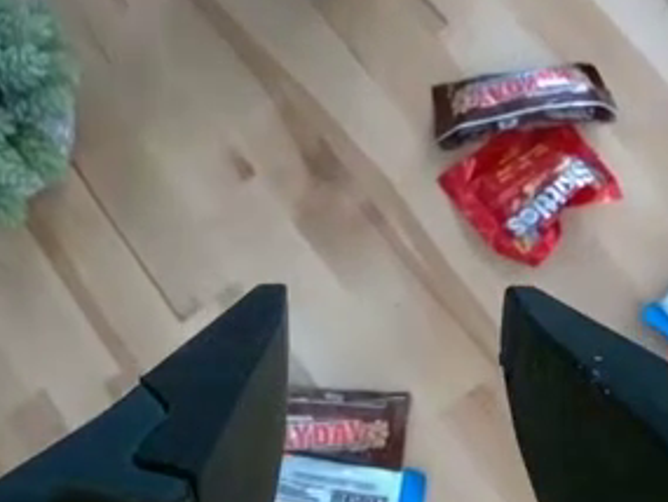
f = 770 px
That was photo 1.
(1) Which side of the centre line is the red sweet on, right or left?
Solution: right
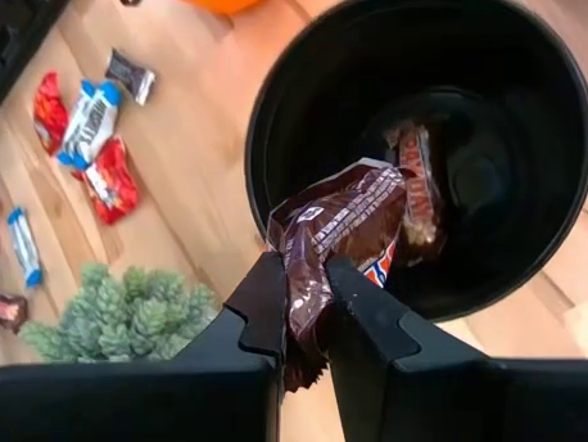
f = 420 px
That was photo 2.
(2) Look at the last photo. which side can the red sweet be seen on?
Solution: left
